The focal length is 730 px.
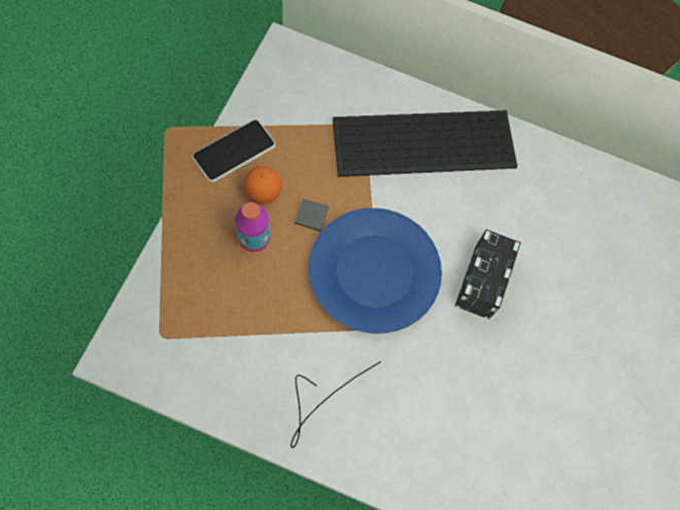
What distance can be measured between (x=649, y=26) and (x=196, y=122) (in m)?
1.361

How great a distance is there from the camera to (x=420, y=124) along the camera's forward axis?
1.450 metres

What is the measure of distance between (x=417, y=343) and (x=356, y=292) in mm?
143

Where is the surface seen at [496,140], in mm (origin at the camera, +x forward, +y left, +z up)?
(1448, -312, 229)

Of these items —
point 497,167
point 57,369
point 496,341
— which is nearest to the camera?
point 496,341

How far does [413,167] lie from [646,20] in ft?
3.378

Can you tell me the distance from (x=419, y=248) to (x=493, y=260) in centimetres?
14.5

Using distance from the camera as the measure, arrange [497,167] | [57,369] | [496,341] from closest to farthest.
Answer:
[496,341] < [497,167] < [57,369]

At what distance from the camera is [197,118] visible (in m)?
2.323

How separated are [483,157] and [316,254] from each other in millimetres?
390

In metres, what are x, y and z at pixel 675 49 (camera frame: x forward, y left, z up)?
(1.970, -0.915, 0.561)

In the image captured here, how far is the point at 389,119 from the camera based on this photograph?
145.0cm

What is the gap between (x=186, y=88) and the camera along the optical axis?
7.745ft

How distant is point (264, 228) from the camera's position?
127.5cm

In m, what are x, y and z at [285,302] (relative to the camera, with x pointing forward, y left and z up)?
(1.317, 0.098, -0.085)

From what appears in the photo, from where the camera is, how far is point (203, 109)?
2.336 m

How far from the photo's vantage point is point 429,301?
1.320 meters

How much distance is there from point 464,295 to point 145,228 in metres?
1.217

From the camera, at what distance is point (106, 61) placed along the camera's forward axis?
2.379 m

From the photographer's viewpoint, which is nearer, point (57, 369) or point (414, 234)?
point (414, 234)

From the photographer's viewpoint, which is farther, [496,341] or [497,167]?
[497,167]

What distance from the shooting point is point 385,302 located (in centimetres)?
132.5
